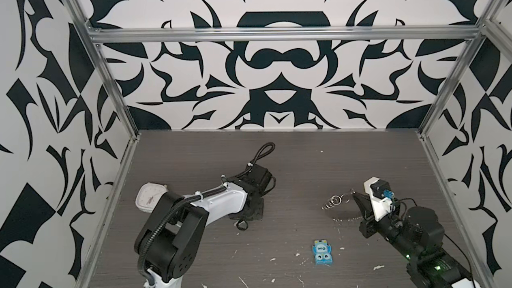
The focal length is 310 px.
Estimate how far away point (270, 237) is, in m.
0.94
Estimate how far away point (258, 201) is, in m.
0.91
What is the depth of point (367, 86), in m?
1.13
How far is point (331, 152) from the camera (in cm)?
118.9
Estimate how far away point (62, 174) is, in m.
0.86
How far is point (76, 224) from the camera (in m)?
0.90
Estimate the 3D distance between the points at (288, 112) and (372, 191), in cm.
61.8
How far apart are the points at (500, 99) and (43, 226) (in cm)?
128.6
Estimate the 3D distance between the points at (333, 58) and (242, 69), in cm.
31.1
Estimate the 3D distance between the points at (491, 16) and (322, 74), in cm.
50.9
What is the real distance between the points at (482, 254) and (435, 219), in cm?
55.8
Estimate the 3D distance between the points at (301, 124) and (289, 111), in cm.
8.6
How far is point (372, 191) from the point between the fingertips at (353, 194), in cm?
11.7
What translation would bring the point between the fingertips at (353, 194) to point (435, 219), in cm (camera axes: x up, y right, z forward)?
-2.7, 9.8, -19.6
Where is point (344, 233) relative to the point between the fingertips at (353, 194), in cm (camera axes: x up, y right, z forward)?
-13.8, 2.2, 17.6
